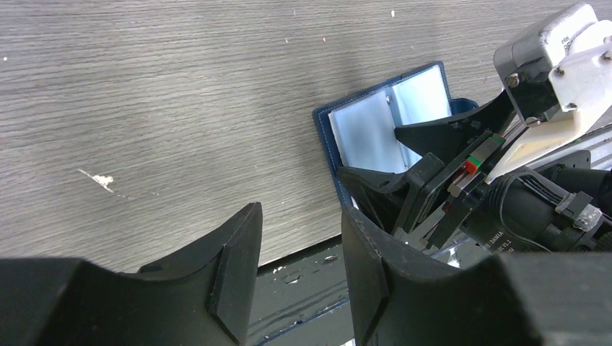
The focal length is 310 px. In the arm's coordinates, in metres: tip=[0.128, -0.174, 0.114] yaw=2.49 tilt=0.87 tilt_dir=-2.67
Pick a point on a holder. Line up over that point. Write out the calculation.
Holder: pixel (368, 133)
Where the gripper would land: (239, 184)
Error right in the picture ≈ 0.116 m
Error up in the picture ≈ 0.039 m
Picture right, in the arm's axes = (cos(yaw), sin(yaw)) = (cos(2.49), sin(2.49)) = (-0.795, 0.606)
Picture up, in the arm's axes = (-sin(yaw), cos(yaw)) = (-0.606, -0.795)
Move = error right × picture right + error up × picture up = 0.116 × (-0.795, 0.606) + 0.039 × (-0.606, -0.795) = (-0.116, 0.039) m
Target = tip + move = (0.128, -0.174) + (-0.116, 0.039) = (0.012, -0.135) m
Distance to move = √((-0.116)² + 0.039²) = 0.122 m
Lined up before the move (within 0.02 m)? 0.122 ≥ 0.02, so no
